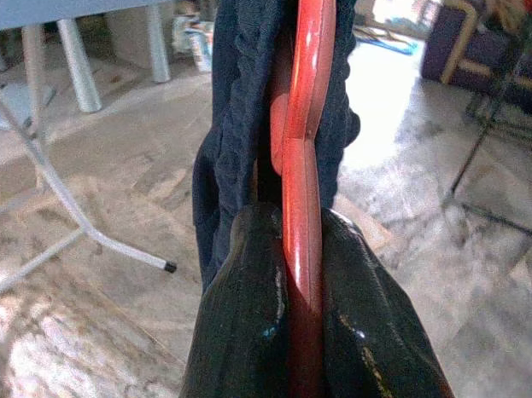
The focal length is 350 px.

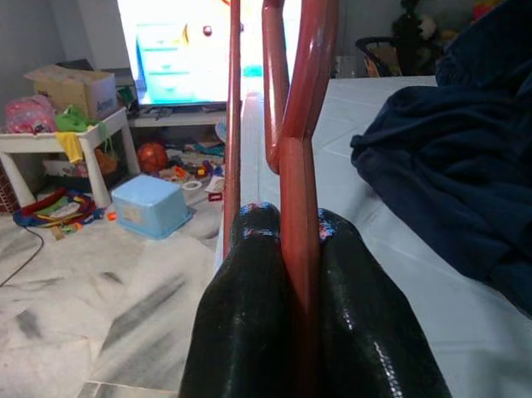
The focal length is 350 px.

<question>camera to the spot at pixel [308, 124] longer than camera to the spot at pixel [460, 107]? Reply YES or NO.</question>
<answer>NO</answer>
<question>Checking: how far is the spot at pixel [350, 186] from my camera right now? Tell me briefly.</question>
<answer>That's 0.308 m.</answer>
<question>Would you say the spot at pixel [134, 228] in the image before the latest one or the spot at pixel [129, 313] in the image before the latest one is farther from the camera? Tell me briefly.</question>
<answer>My answer is the spot at pixel [134, 228] in the image before the latest one.</answer>
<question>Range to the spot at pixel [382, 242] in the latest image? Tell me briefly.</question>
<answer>Roughly 0.234 m from the viewpoint.</answer>
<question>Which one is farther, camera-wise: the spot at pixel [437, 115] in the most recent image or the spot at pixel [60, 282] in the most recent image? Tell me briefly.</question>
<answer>I think the spot at pixel [60, 282] in the most recent image.</answer>
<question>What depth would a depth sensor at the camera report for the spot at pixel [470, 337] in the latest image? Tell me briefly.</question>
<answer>That's 0.164 m.</answer>
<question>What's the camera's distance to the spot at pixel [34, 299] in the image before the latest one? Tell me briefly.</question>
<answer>Depth: 0.841 m.</answer>
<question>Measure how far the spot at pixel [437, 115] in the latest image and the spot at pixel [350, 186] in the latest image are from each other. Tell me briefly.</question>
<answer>Close to 0.091 m.</answer>
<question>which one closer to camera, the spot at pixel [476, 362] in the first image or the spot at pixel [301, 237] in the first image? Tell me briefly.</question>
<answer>I'd say the spot at pixel [301, 237] in the first image.</answer>
